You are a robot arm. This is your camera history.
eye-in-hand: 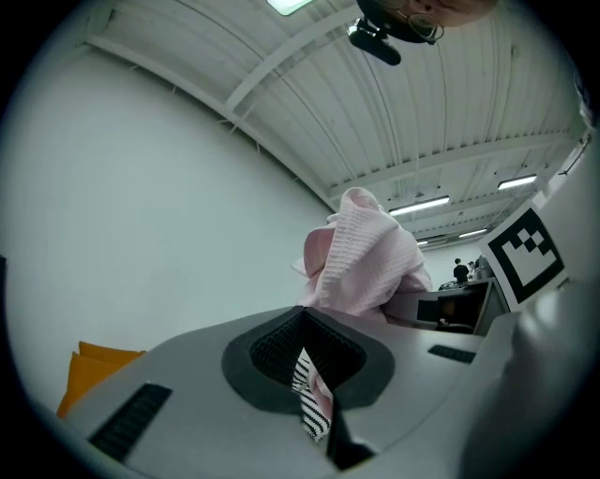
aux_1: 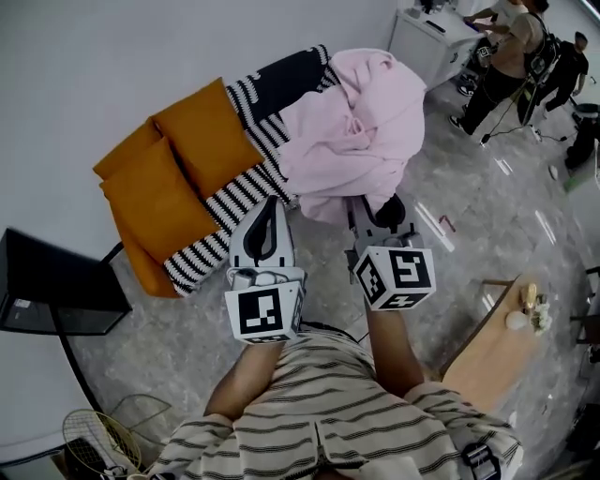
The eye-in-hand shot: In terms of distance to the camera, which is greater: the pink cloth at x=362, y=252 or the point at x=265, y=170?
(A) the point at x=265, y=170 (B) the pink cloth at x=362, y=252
A
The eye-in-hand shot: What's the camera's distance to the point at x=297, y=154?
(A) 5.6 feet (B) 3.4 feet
A
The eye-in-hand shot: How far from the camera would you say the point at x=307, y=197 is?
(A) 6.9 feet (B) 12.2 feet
A
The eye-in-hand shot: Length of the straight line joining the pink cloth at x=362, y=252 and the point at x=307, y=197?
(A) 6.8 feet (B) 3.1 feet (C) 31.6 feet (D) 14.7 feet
A
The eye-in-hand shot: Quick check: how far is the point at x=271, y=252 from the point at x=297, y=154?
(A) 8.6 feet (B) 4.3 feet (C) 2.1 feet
B
